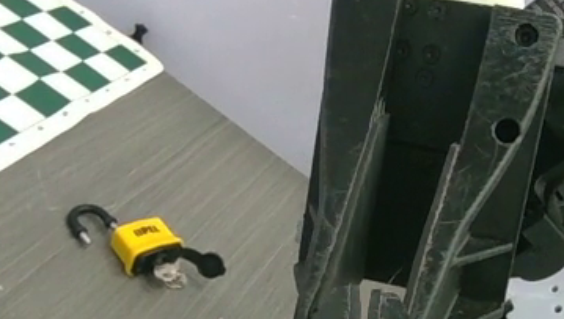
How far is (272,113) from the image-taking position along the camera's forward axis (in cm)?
84.3

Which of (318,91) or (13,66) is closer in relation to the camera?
(13,66)

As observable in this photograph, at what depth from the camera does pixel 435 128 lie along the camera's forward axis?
0.734ft

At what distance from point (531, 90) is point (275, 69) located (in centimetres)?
63.0

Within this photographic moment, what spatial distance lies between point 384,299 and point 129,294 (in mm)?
451

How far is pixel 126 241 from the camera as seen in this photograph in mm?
563

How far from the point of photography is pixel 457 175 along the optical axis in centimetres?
19.2

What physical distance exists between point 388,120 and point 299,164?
0.633m

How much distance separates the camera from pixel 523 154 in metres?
0.210

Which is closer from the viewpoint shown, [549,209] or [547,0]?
[547,0]

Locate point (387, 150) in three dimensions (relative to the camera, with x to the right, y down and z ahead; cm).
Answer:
(3.6, -0.3, 22.8)

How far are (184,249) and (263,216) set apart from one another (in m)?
0.142

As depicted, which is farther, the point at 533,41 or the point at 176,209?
the point at 176,209

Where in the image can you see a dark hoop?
(82,211)

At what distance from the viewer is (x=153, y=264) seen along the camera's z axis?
0.569 m

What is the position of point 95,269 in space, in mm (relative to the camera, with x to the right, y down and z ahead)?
(-146, 88, 555)

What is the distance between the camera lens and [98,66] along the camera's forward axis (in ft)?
2.510

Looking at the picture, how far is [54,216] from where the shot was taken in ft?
1.892
